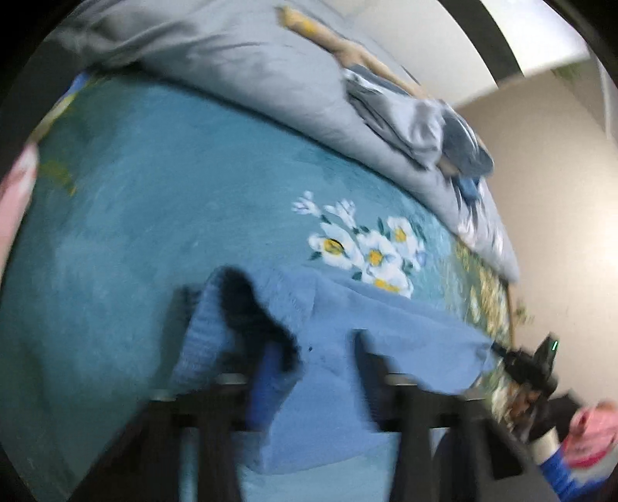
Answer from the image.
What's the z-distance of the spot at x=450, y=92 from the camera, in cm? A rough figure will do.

110 centimeters.

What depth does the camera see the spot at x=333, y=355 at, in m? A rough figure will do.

0.18 meters.

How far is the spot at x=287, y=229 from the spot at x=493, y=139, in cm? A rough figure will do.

298 centimeters.

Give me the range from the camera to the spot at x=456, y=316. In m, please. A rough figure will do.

0.37 meters.

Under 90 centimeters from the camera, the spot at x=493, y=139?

No.

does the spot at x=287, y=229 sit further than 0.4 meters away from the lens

No.

